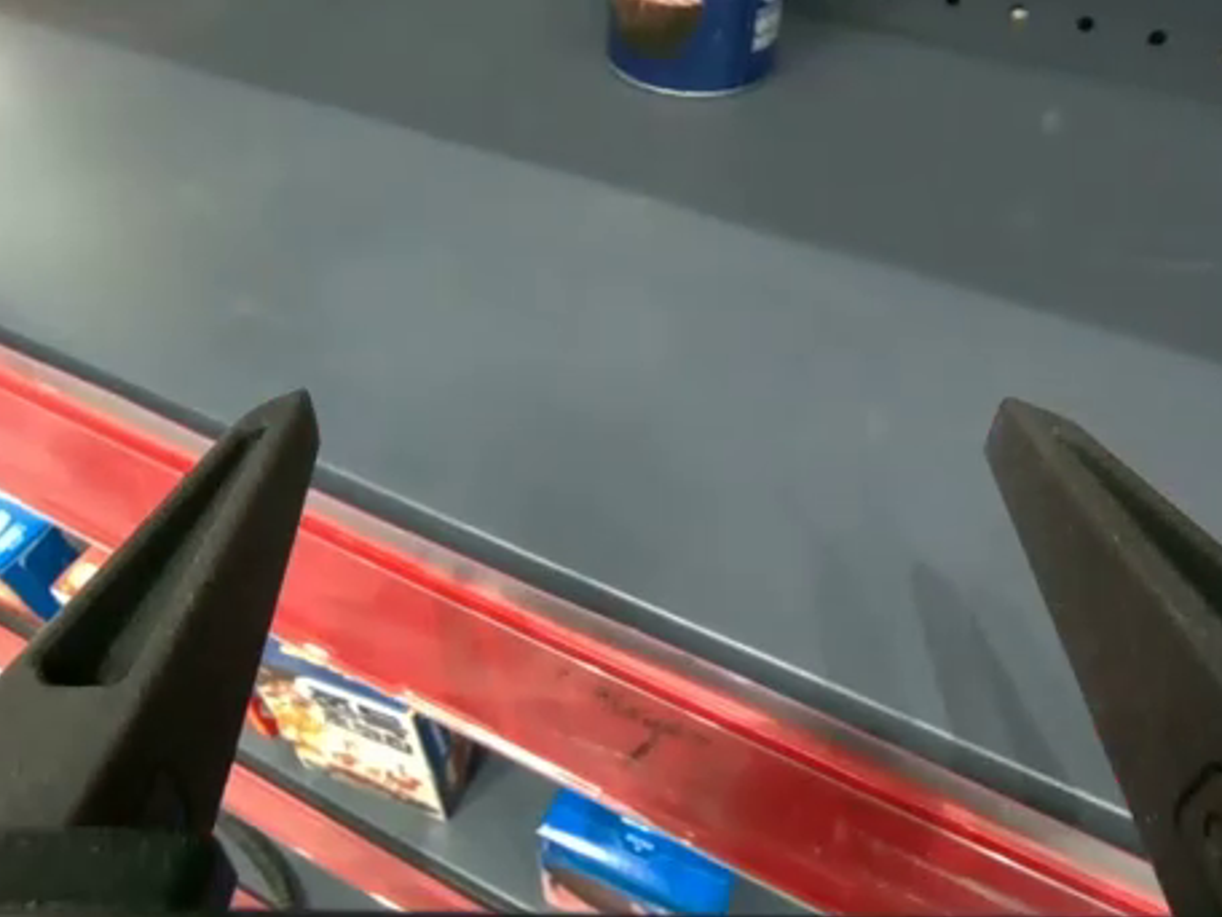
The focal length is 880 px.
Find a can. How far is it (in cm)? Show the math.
Pixel: (692, 33)
Edge pixels: (609, 32), (778, 32)
Apparent size = 778 - 609 = 169 px
Actual size ≈ 6.1 cm
Depth = focal length × actual size / apparent size = 880 × 6.1 / 169 = 31.8 cm
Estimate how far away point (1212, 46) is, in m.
0.326
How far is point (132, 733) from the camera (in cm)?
7.2
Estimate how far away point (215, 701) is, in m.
0.090
